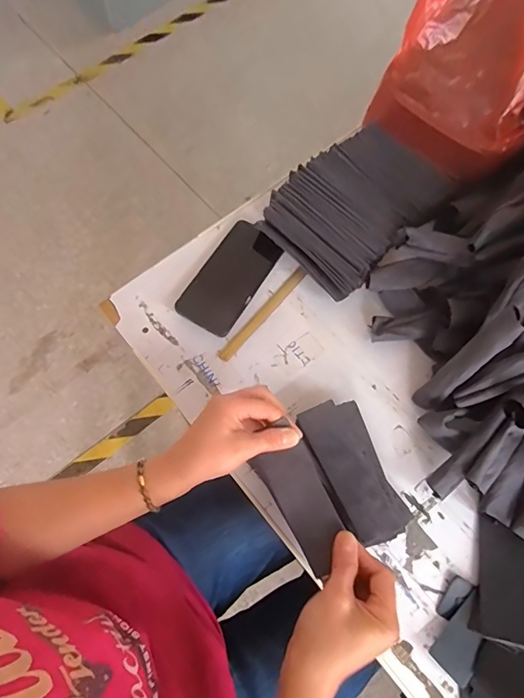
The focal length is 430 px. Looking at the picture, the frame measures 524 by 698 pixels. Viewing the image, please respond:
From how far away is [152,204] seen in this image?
1.565 metres

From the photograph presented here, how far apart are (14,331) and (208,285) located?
1.126m

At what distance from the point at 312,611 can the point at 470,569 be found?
21.0 centimetres

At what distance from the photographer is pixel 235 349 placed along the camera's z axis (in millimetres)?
547

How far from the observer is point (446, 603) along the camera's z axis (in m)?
0.438

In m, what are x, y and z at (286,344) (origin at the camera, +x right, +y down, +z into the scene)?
(0.029, -0.004, 0.553)

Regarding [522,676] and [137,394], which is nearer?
[522,676]

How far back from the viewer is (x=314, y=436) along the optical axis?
0.476 m

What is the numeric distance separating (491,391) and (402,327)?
0.126 meters

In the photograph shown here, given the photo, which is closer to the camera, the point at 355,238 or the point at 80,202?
the point at 355,238

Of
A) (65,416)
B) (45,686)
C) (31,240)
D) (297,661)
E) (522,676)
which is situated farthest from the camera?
(31,240)

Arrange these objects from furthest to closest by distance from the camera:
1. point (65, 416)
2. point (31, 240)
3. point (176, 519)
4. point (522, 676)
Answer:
point (31, 240) → point (65, 416) → point (176, 519) → point (522, 676)

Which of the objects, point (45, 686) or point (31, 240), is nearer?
point (45, 686)

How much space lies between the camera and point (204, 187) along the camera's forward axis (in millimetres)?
1596

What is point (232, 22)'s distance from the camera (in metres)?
2.068

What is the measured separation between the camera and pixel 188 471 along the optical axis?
0.389m

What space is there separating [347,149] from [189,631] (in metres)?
0.635

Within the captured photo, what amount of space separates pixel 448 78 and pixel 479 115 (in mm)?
60

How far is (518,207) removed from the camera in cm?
50.7

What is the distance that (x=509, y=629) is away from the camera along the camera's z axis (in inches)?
16.51

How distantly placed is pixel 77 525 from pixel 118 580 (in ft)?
0.287

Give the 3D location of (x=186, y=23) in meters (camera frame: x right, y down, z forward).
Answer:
(-0.350, -1.469, 2.098)

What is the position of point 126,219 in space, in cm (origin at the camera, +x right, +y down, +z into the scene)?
(-48.1, -44.8, 154.7)
